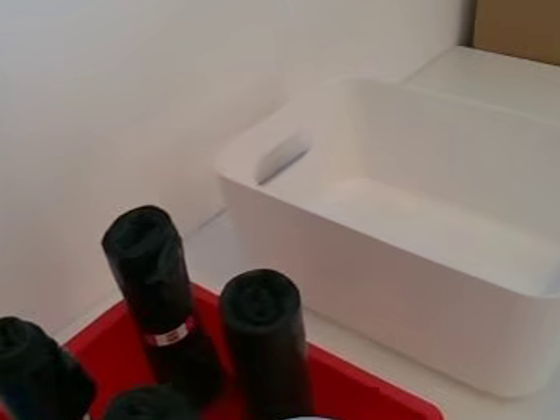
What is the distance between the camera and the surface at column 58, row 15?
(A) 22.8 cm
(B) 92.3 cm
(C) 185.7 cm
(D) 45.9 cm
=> D
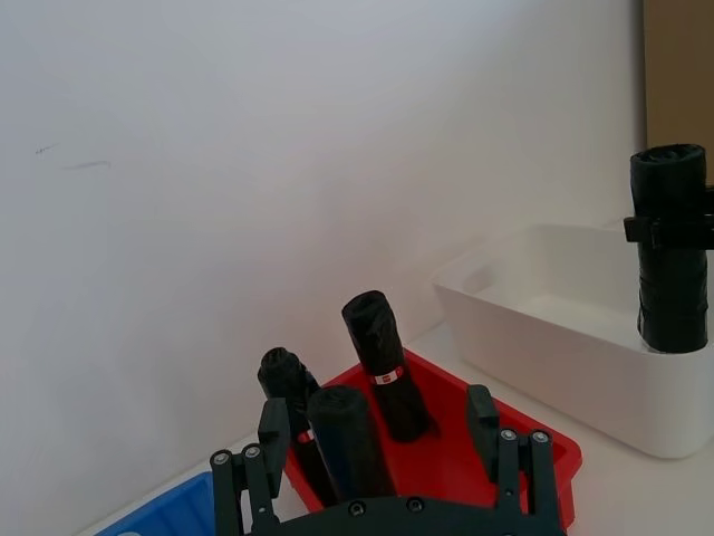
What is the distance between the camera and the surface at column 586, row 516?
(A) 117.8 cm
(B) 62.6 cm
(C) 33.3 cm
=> C
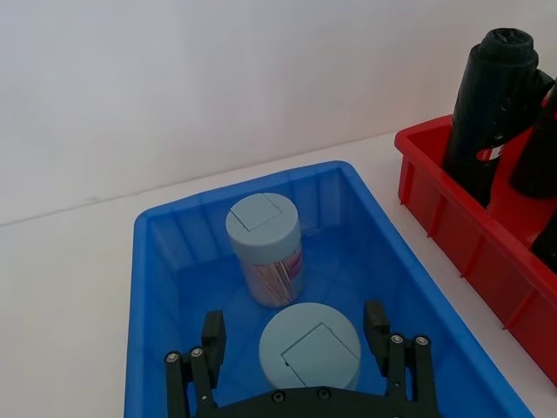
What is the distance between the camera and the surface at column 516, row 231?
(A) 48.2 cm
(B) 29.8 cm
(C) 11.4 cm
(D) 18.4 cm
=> B
